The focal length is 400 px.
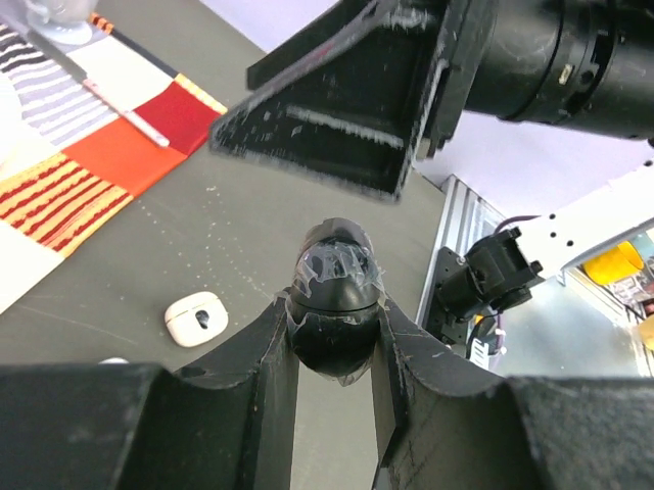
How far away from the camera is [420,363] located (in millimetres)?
79

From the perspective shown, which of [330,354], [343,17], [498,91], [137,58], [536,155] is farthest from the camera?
[536,155]

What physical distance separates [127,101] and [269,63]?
323 millimetres

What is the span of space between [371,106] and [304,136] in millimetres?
28

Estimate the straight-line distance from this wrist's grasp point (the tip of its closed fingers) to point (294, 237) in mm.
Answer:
358

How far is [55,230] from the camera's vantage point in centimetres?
35.4

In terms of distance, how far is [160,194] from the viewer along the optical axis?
0.435 m

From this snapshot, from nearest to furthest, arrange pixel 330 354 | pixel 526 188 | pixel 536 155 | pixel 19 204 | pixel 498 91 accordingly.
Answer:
1. pixel 330 354
2. pixel 498 91
3. pixel 19 204
4. pixel 536 155
5. pixel 526 188

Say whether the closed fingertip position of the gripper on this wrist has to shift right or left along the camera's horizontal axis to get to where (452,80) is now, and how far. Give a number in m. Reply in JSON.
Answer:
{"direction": "right", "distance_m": 0.046}

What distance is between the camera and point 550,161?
72.8 centimetres

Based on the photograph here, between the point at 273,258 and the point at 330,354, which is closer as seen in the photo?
the point at 330,354

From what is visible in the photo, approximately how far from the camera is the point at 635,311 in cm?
90.7

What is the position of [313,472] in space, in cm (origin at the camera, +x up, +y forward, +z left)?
(-21.0, 36.7, 1.8)

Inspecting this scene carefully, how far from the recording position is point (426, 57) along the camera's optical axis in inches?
5.13

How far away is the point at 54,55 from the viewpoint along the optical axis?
1.479ft

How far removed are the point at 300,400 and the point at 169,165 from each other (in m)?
0.296

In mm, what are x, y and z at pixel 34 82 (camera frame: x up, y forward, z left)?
(174, 420, 317)

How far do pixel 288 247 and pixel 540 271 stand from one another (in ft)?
0.957

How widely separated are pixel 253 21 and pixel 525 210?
0.636 m

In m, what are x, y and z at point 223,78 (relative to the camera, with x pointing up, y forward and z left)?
(0.249, 0.590, 0.162)

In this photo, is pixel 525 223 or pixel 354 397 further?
pixel 525 223

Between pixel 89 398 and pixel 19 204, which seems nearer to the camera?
pixel 89 398

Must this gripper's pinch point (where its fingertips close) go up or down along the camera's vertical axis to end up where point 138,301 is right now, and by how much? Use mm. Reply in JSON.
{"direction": "down", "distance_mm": 32}

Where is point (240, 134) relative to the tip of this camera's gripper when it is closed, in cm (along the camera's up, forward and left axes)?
(6.3, 0.8, 3.7)

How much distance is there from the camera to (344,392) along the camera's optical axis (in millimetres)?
427

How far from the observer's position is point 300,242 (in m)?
0.504

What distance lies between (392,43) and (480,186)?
0.724m
